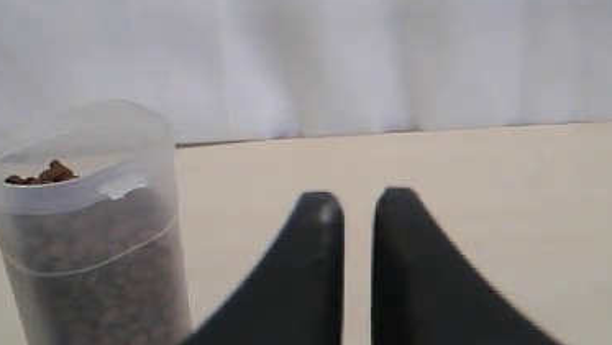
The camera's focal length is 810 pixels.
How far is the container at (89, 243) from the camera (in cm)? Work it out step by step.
Real span ≈ 7.8 cm
Edges: (10, 283), (178, 219)
Apparent span = √((178 − 10)² + (283 − 219)²) = 180 px
Depth = focal length × real span ÷ apparent span = 810 × 7.8 ÷ 180 = 35.1 cm
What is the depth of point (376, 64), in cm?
73.7
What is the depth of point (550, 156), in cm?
69.9
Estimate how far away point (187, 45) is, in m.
0.72
